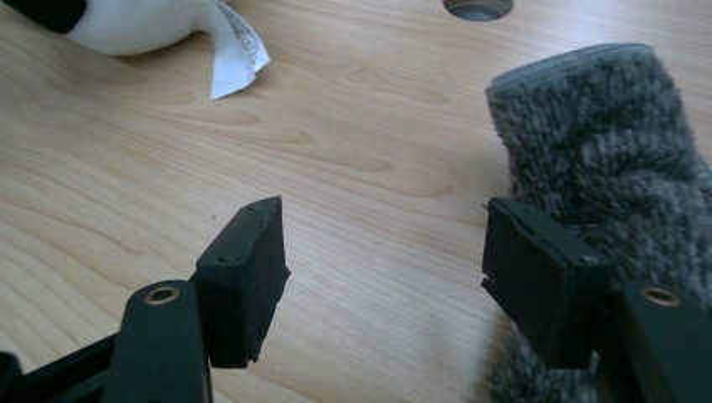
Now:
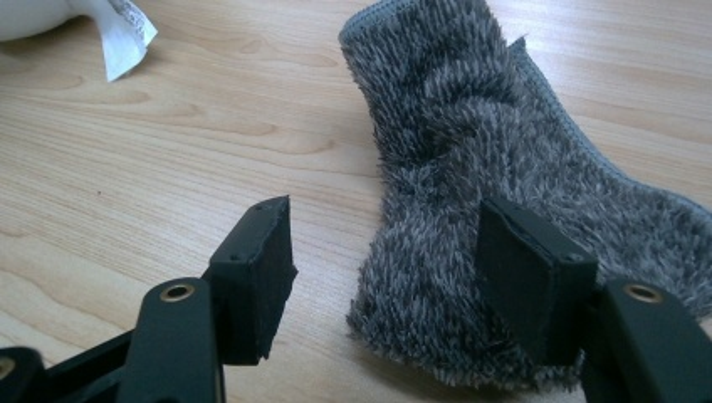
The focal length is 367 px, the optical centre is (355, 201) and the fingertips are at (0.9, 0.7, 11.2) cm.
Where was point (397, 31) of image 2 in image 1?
[563, 93]
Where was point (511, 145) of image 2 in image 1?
[700, 234]
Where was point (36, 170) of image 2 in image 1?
[152, 186]
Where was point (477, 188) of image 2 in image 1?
[652, 275]
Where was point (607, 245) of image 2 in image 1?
out of view
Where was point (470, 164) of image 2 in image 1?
[640, 245]
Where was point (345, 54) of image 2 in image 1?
[493, 108]
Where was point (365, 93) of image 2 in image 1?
[511, 150]
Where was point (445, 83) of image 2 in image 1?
[614, 153]
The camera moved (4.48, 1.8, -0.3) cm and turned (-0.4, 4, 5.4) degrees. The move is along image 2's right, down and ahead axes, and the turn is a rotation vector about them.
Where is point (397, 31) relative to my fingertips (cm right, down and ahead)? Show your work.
Match in image 1: (563, 93)
Lens distortion: small
Without the rotation = (563, 93) rotated by (0.4, -4, -5.4) degrees = (520, 77)
Shift in x = 520 − 397 = 123 px
Pixels from centre = 520 − 355 = 165 px
Depth = (focal length × move right − pixels from centre × move ahead) / shift = (367 × 4.48 − 165 × (-0.3)) / 123 = (1644.16 − (-49.5)) / 123 = 1693.66 / 123 = 13.8 cm
Right of the camera = (x − centre x) × depth / focal length = (397 − 355) × 13.8 / 367 = 1.6 cm
Down from the camera = (y − centre y) × depth / focal length = (31 − 201) × 13.8 / 367 = -6.4 cm
From the fingertips = (right, down, depth) − fingertips = (1.6, -6.4, 13.8) − (0.9, 0.7, 11.2) = (0.7, -7.1, 2.6) cm
Between the fingers? no
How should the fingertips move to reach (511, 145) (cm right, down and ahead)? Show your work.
Match in image 1: (700, 234)
Lens distortion: small
Without the rotation = (700, 234) rotated by (0.4, -4, -5.4) degrees = (656, 200)
Shift in x = 656 − 511 = 145 px
Pixels from centre = 656 − 355 = 301 px
Depth = (focal length × move right − pixels from centre × move ahead) / shift = (367 × 4.48 − 301 × (-0.3)) / 145 = (1644.16 − (-90.3)) / 145 = 1734.46 / 145 = 12.0 cm
Right of the camera = (x − centre x) × depth / focal length = (511 − 355) × 12.0 / 367 = 5.1 cm
Down from the camera = (y − centre y) × depth / focal length = (145 − 201) × 12.0 / 367 = -1.8 cm
From the fingertips = (right, down, depth) − fingertips = (5.1, -1.8, 12.0) − (0.9, 0.7, 11.2) = (4.2, -2.5, 0.8) cm
Between the fingers? no
